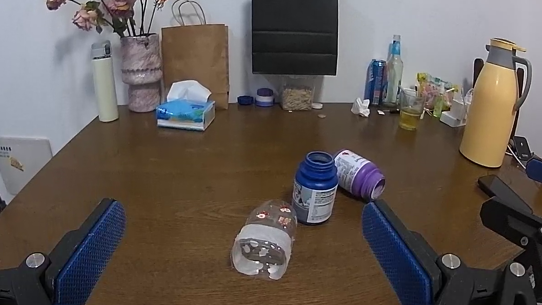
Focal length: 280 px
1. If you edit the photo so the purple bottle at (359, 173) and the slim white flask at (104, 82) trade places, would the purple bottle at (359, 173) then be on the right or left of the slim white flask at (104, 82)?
left
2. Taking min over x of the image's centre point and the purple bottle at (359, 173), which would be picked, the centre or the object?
the centre
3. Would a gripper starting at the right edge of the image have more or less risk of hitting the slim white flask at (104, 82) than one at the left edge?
less
